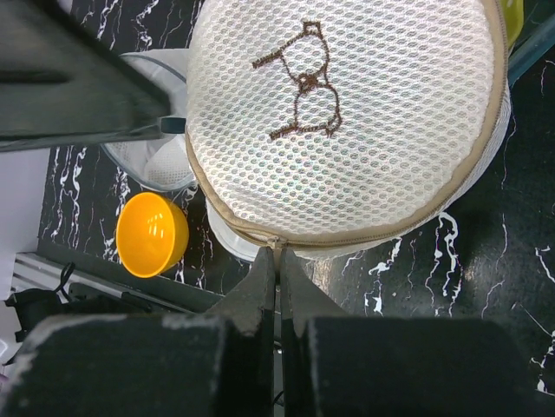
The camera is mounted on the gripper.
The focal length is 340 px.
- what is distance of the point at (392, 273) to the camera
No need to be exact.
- around 0.35 metres
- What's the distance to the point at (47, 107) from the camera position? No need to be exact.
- around 0.12 metres
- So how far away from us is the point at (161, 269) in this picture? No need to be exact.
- around 0.42 metres
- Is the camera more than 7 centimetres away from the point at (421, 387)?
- no
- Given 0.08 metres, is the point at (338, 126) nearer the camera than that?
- no
